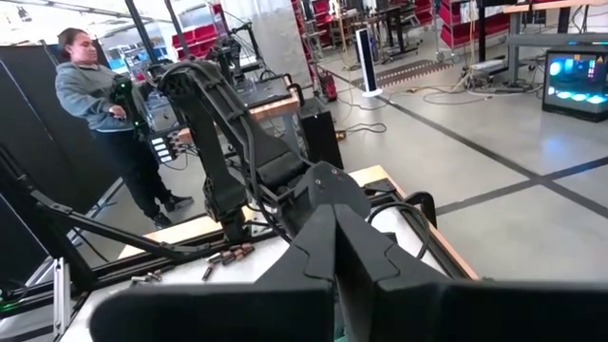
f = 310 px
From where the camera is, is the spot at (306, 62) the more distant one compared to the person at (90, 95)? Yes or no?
yes

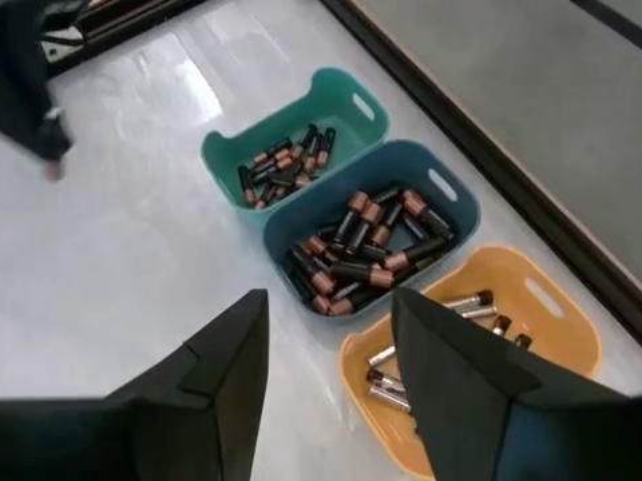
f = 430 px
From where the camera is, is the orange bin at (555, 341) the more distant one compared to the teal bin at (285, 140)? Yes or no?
no

